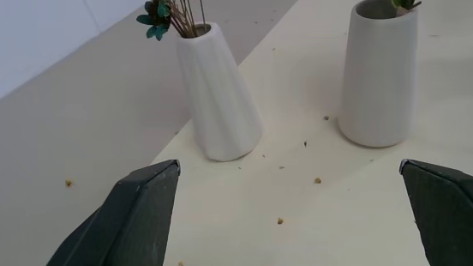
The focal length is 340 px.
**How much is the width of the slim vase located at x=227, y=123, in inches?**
Looks like 2.4 in.

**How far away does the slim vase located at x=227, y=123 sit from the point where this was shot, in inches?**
Approximately 13.9 in.

